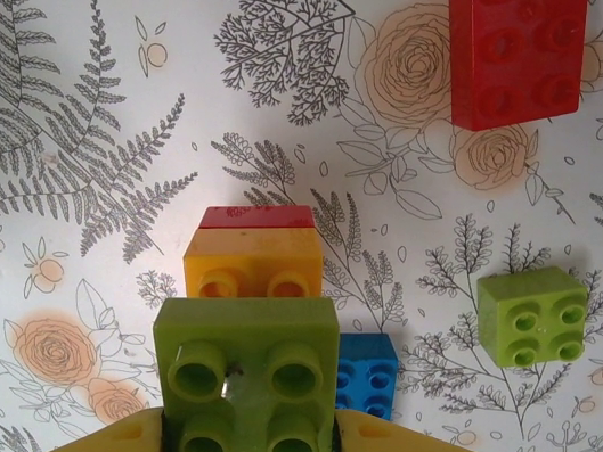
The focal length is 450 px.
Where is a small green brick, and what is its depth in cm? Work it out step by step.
Location: (531, 315)
Endpoints: (528, 271), (538, 361)
Apparent size = sqrt((538 - 528)**2 + (361 - 271)**2) = 91 px
Real size ~ 3.5 cm
Distance = focal length * real size / apparent size = 450 * 3.5 / 91 = 17.3 cm
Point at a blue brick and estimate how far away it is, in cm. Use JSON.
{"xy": [367, 355], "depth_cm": 18.1}
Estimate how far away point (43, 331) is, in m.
0.206
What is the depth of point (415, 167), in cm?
16.5
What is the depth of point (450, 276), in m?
0.182
